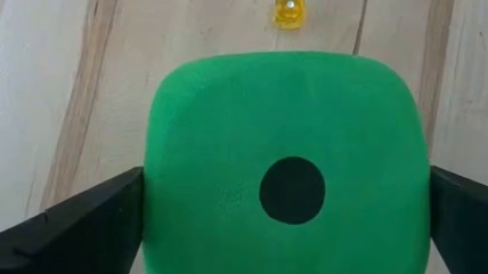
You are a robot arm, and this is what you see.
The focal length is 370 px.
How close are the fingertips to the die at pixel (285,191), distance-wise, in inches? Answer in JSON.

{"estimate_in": 0.5}

